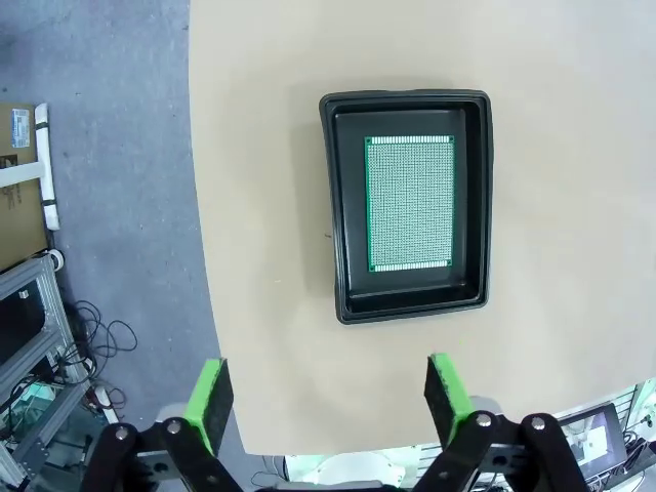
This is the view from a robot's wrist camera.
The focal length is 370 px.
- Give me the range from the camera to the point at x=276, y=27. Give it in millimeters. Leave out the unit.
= 268
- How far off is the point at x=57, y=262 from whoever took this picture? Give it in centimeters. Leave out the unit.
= 118.7
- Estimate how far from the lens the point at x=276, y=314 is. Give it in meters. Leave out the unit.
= 0.345
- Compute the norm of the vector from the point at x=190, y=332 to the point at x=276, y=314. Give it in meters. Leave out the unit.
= 1.135
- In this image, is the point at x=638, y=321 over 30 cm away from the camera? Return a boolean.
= True
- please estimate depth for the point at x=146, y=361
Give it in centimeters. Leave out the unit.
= 137.9
